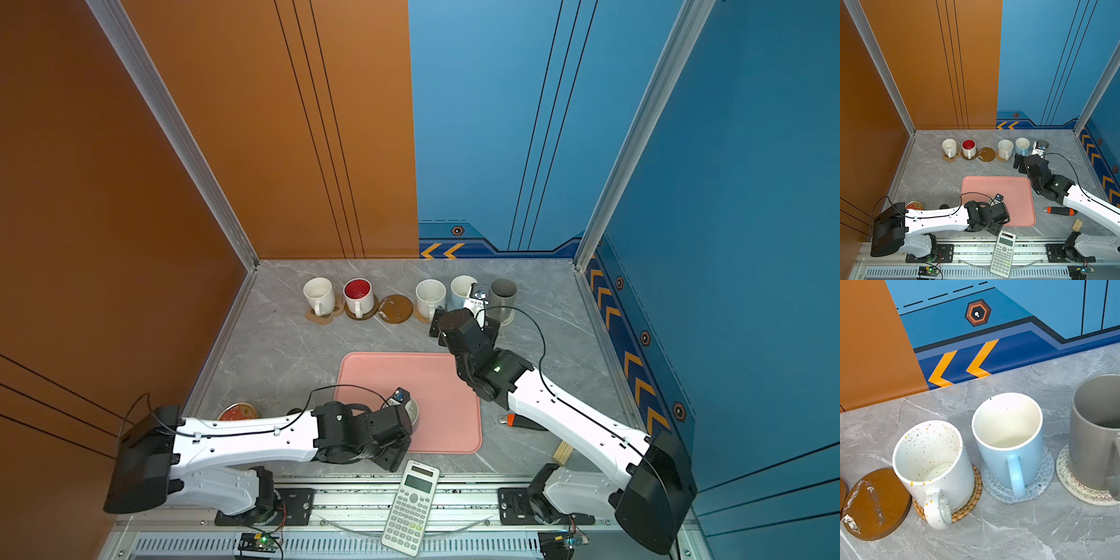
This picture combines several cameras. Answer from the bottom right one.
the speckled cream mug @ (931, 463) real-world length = 11.9 cm
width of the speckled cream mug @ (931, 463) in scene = 8.0 cm
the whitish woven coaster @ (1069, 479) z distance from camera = 37.5 cm
